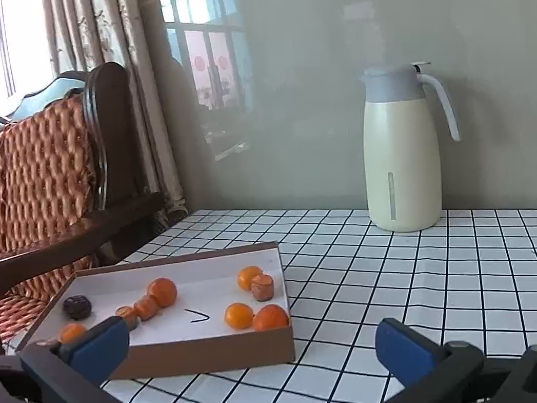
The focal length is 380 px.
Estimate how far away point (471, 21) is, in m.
0.525
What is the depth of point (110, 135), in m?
0.811
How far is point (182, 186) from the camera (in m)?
0.958
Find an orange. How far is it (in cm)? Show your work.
Position in the image: (269, 316)
Opposite edges: (253, 319), (287, 314)
Size in pixels = sqrt((287 - 253)^2 + (319 - 314)^2) = 34 px
True size ≈ 3.7 cm
Depth = focal length * true size / size in pixels = 380 * 3.7 / 34 = 41.4 cm
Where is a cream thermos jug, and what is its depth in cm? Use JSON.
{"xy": [403, 172], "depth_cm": 56.5}
